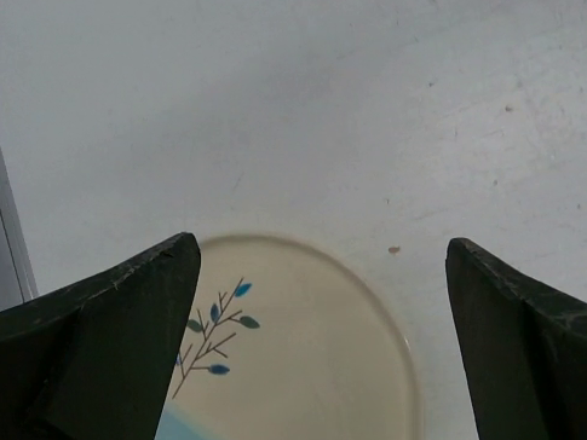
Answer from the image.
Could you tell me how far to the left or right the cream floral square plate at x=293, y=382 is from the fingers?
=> left: 2.1 cm
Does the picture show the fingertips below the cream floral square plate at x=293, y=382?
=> no
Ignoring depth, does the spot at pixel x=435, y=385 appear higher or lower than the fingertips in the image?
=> lower
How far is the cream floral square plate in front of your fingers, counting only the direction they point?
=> 1.2 cm
